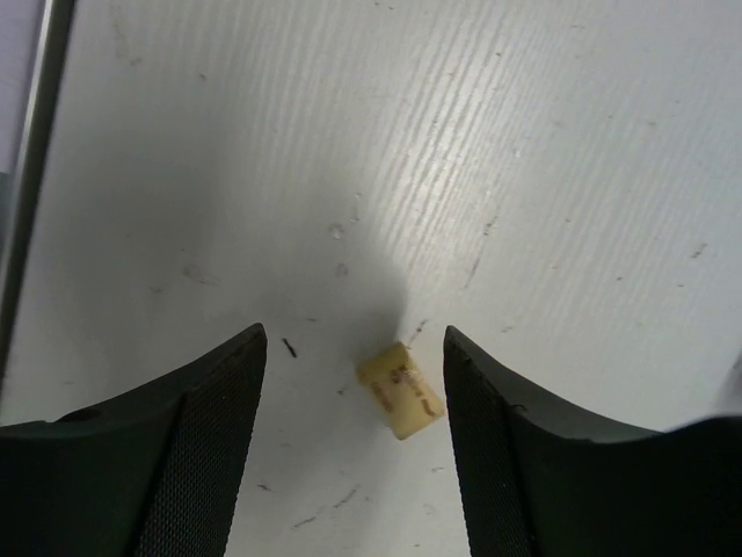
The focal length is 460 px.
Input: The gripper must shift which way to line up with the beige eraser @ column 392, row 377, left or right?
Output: right
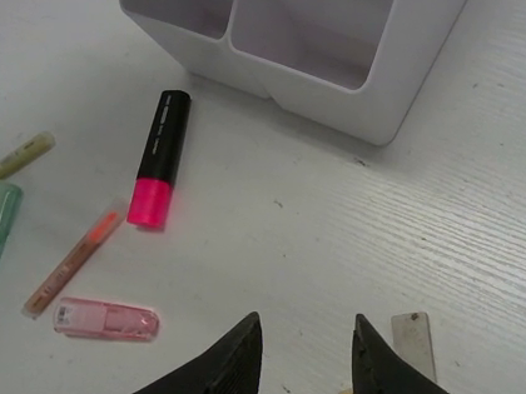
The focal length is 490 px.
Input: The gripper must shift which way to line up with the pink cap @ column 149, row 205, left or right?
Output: left
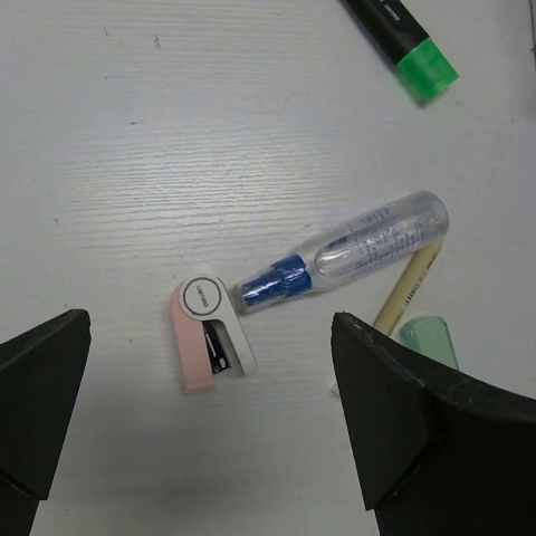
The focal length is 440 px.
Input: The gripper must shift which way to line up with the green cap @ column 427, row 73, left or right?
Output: right
